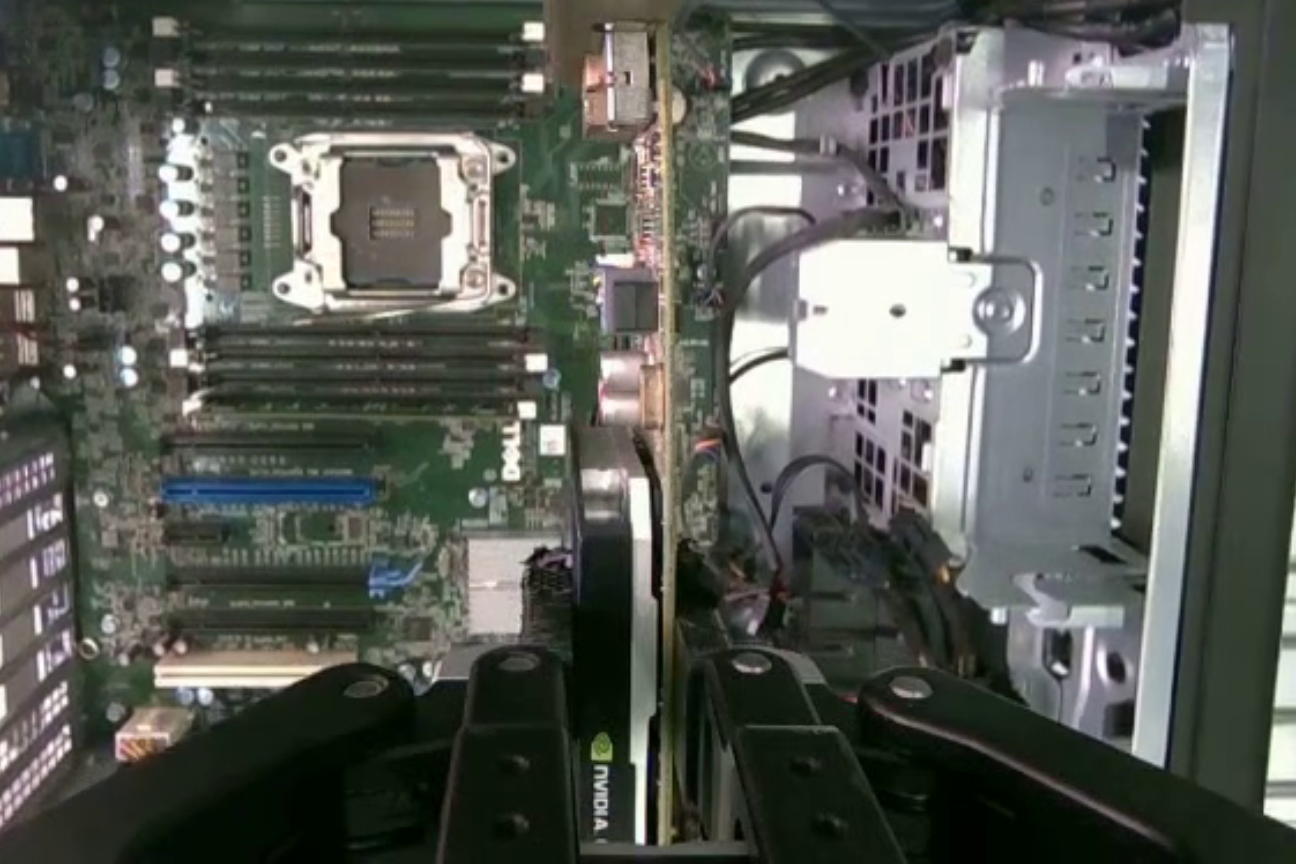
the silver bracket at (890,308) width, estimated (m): 0.05
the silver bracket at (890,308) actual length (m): 0.08
